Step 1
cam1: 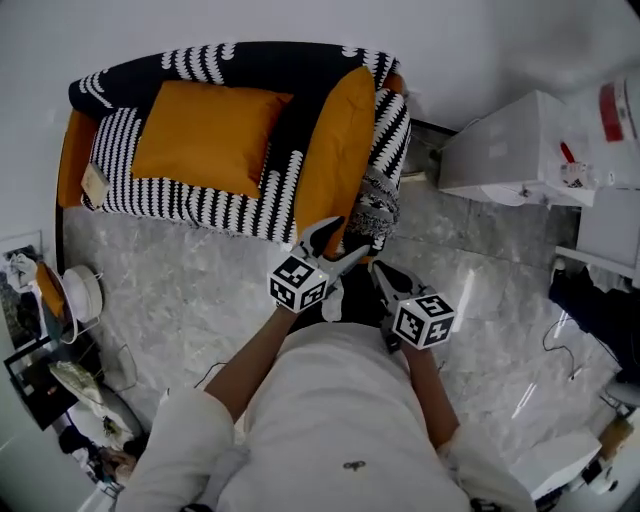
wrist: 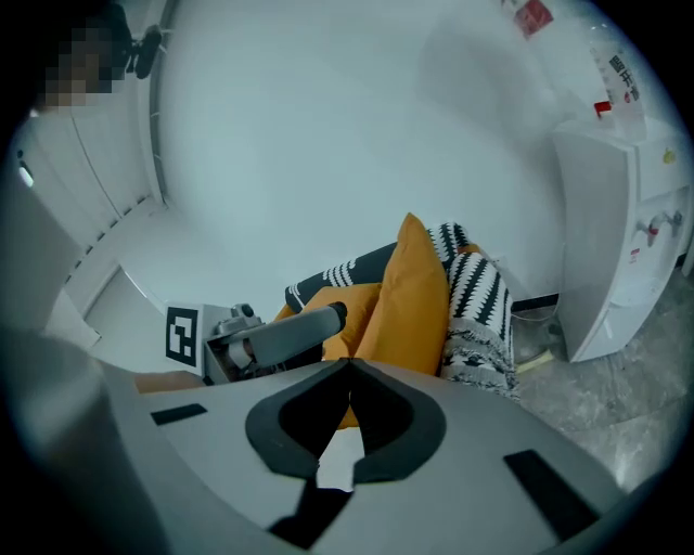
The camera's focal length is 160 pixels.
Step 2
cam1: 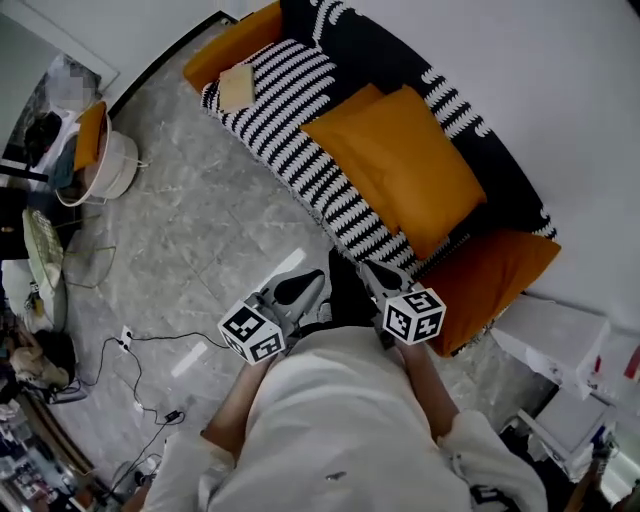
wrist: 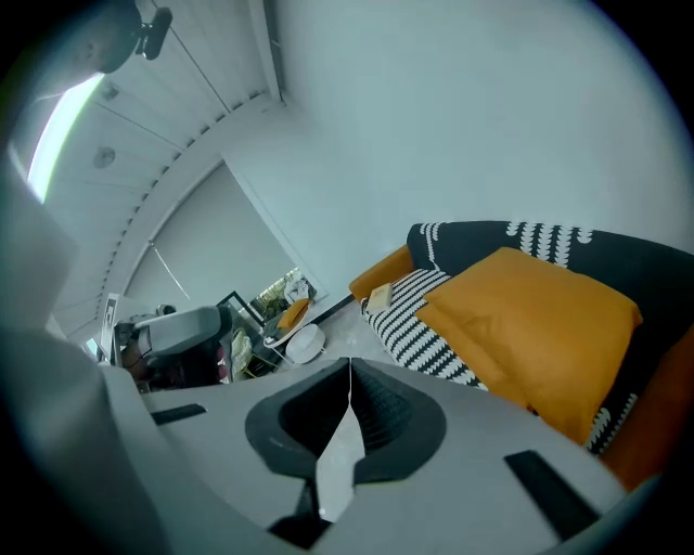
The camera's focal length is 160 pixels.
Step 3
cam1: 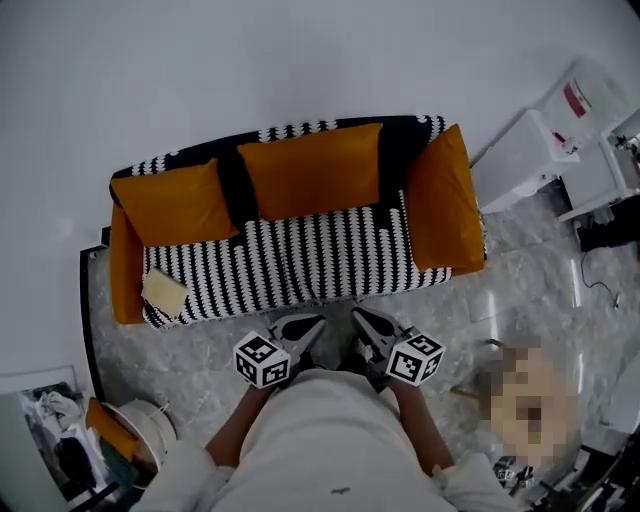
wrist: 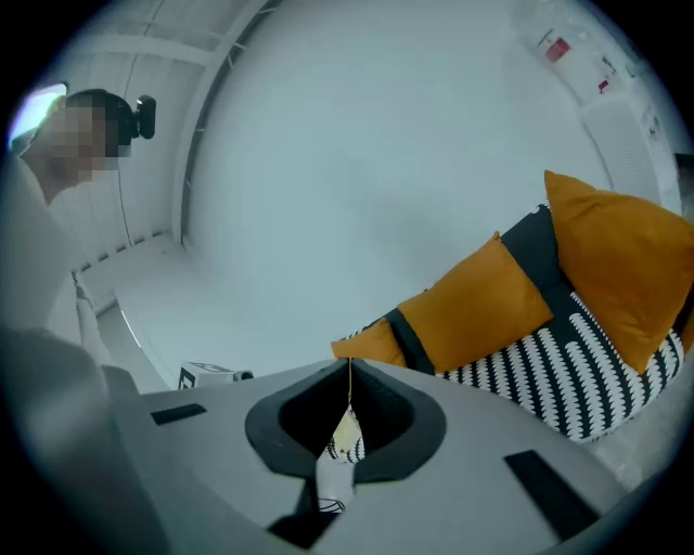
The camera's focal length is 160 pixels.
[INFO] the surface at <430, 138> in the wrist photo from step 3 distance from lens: 50.3 centimetres.
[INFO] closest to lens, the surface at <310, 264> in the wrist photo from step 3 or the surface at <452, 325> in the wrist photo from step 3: The surface at <452, 325> in the wrist photo from step 3.
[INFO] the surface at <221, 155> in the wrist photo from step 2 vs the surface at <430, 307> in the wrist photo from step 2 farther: The surface at <221, 155> in the wrist photo from step 2.
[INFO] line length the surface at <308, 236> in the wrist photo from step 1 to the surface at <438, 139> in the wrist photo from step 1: 78.3 centimetres.
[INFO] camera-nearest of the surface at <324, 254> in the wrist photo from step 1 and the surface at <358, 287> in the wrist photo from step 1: The surface at <358, 287> in the wrist photo from step 1.
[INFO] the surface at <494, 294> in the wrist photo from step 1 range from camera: 36.0 centimetres.
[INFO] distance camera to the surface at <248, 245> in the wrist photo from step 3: 118.5 centimetres.
